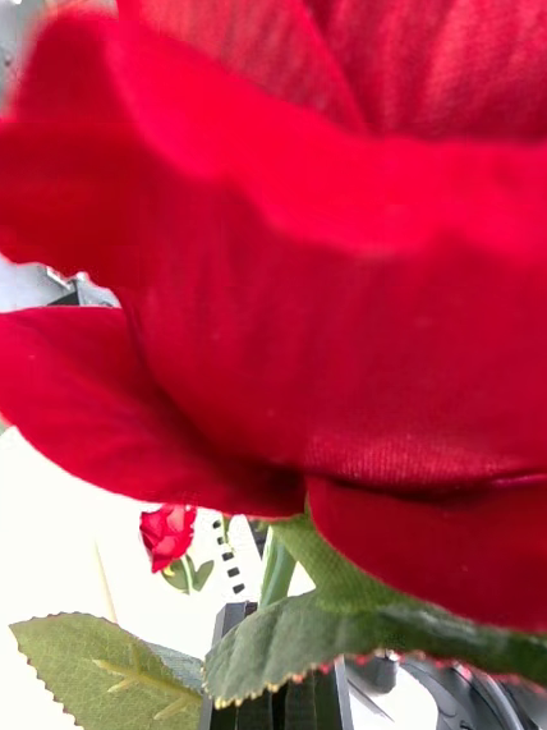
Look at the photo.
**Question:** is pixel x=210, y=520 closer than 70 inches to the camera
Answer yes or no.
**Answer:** Yes

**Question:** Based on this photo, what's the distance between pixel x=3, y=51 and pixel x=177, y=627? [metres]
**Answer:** About 3.045 metres.

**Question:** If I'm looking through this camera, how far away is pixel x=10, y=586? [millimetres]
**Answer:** 424 millimetres from the camera.

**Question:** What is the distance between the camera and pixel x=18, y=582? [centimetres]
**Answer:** Pixel x=18, y=582 sits about 43.3 centimetres away.

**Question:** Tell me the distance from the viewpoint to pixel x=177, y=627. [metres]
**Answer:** Estimated at 0.650 metres.

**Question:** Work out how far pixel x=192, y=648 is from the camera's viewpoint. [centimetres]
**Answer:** 65.7 centimetres or so.

